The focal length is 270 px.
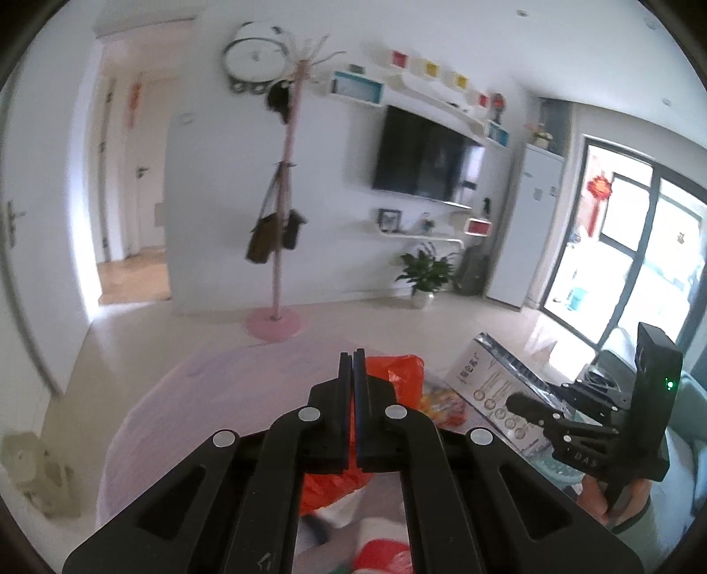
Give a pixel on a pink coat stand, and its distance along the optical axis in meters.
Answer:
[278, 282], 1.594 meters

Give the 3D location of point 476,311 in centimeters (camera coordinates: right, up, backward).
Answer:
(114.9, -17.3, -233.5)

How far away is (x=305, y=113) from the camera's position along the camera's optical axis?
135.1 centimetres

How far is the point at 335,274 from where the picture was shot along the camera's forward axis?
6.563 feet

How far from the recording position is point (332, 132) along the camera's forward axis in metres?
1.48

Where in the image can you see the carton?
(486, 389)

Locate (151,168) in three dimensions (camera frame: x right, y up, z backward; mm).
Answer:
(-2111, 1318, -2050)

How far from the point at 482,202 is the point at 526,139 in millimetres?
924

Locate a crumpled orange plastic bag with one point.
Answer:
[329, 483]

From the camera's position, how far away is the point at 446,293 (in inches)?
101.60

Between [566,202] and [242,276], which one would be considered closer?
[242,276]

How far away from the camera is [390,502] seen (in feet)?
0.80

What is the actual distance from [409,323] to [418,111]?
5.217 feet

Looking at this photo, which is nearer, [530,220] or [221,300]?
[221,300]

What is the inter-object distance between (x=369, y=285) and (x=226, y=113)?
163.0cm

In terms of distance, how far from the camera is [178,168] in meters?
1.19

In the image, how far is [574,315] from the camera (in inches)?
103.22

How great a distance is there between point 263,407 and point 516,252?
272.3 centimetres

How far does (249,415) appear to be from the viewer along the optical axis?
1.069 ft
